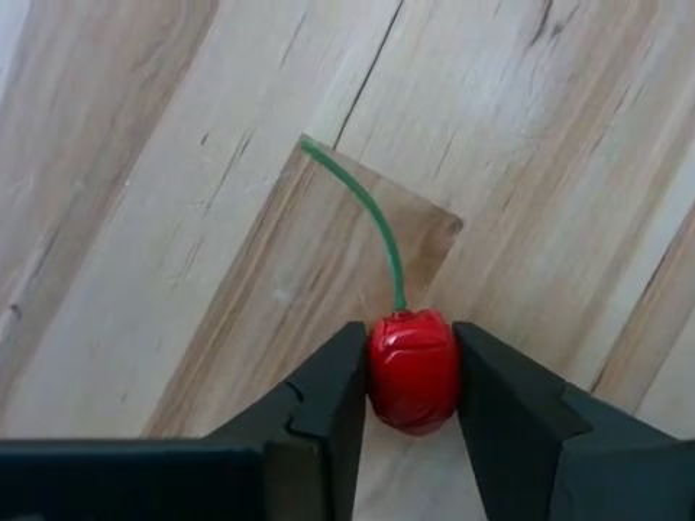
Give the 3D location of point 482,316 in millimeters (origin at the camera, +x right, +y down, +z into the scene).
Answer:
(32, 13, 109)

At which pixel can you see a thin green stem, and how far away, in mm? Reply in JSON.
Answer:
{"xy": [378, 216], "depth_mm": 111}

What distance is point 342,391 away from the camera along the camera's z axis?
0.232 feet

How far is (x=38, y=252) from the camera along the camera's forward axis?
0.12m

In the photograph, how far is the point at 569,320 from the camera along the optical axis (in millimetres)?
107

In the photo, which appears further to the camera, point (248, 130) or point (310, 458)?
point (248, 130)

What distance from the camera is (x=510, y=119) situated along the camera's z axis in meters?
0.11

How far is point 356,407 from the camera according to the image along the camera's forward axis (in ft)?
0.27

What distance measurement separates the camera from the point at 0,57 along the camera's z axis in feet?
0.39

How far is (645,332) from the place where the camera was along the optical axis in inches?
4.15

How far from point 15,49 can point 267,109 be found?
0.210 feet

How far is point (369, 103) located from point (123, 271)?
0.237 feet

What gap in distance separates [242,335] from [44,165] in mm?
64

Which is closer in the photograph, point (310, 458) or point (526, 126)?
point (310, 458)

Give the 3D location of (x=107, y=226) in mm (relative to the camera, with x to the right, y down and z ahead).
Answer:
(-58, -8, 118)

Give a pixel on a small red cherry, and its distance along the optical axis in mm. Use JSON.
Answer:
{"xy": [413, 372], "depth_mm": 90}

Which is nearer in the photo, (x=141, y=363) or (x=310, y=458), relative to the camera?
(x=310, y=458)

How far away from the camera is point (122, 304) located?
118mm

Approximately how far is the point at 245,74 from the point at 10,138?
0.06 m
